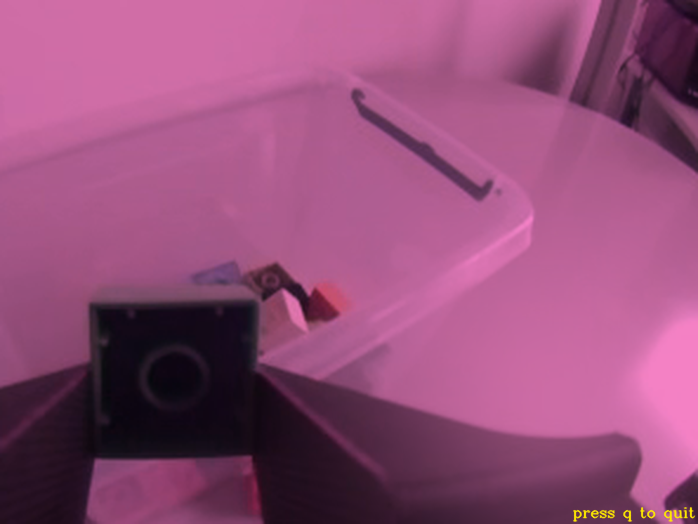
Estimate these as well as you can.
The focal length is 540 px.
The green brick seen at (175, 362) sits 0.097 metres from the camera.
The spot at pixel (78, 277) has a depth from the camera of 0.302 metres.
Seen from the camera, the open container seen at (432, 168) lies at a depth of 0.328 metres.
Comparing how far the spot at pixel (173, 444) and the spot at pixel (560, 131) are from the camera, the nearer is the spot at pixel (173, 444).
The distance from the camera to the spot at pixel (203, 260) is 0.377 metres.
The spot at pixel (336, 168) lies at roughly 0.382 metres from the camera.
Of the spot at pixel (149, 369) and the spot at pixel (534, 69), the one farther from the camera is the spot at pixel (534, 69).
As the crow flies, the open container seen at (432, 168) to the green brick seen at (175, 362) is 0.258 metres.
